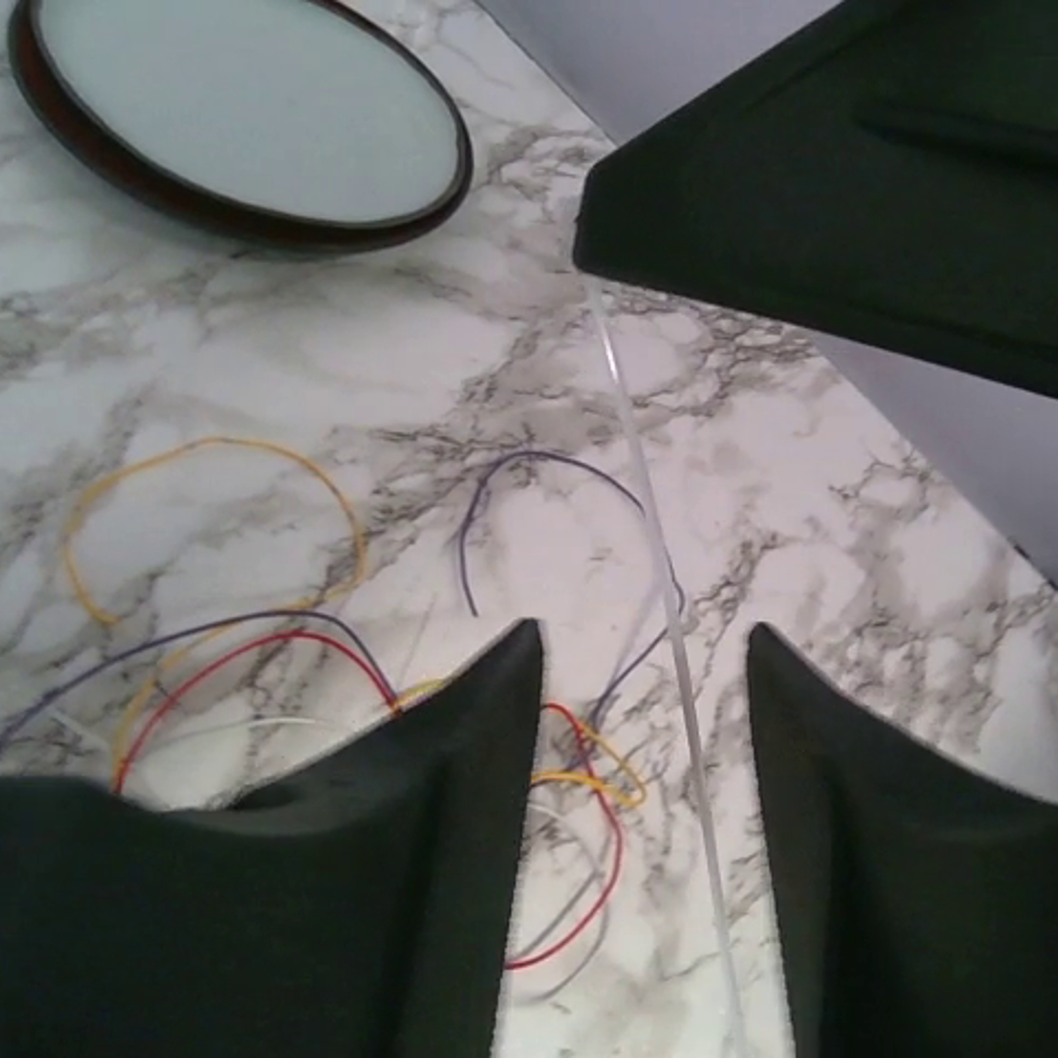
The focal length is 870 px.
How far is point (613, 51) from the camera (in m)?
0.64
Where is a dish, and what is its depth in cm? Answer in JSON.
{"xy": [239, 113], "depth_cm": 40.9}
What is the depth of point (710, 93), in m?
0.10
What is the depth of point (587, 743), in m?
0.35
